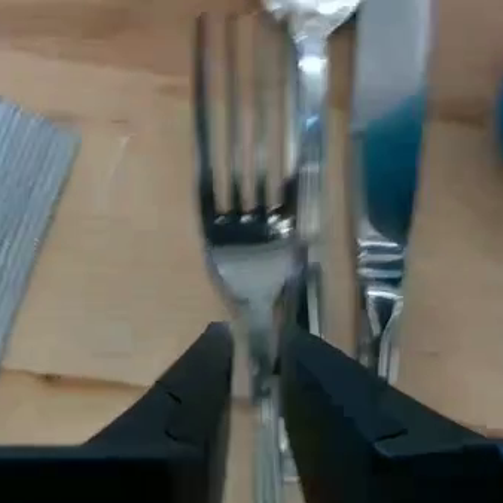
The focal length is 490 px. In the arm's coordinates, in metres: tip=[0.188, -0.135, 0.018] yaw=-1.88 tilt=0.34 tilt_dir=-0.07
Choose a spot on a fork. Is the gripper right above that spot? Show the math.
Fork: pixel (256, 247)
Spot straight below the gripper: (268, 333)
Offset right in the picture: about -0.003 m
Offset up in the picture: about 0.024 m
Picture right, in the arm's axes = (cos(yaw), sin(yaw)) = (cos(-1.88), sin(-1.88)) = (-0.304, -0.953)
Picture up, in the arm's axes = (-sin(yaw), cos(yaw)) = (0.953, -0.304)
Move = offset right * picture right + offset up * picture up = -0.003 * (-0.304, -0.953) + 0.024 * (0.953, -0.304) = (0.024, -0.004) m
New position = tip + move = (0.188, -0.135) + (0.024, -0.004) = (0.212, -0.139) m
Distance to move = sqrt(0.024^2 + (-0.004)^2) = 0.024 m
Lined up (within 0.02 m)? 0.024 >= 0.02, so no
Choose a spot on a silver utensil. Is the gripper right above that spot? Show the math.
Silver utensil: pixel (398, 136)
Spot straight below the gripper: (268, 333)
Offset right in the picture: about 0.035 m
Offset up in the picture: about 0.053 m
Picture right, in the arm's axes = (cos(yaw), sin(yaw)) = (cos(-1.88), sin(-1.88)) = (-0.304, -0.953)
Picture up, in the arm's axes = (-sin(yaw), cos(yaw)) = (0.953, -0.304)
Move = offset right * picture right + offset up * picture up = 0.035 * (-0.304, -0.953) + 0.053 * (0.953, -0.304) = (0.040, -0.049) m
New position = tip + move = (0.188, -0.135) + (0.040, -0.049) = (0.228, -0.184) m
Distance to move = sqrt(0.040^2 + (-0.049)^2) = 0.063 m
Lined up (within 0.02 m)? 0.063 >= 0.02, so no
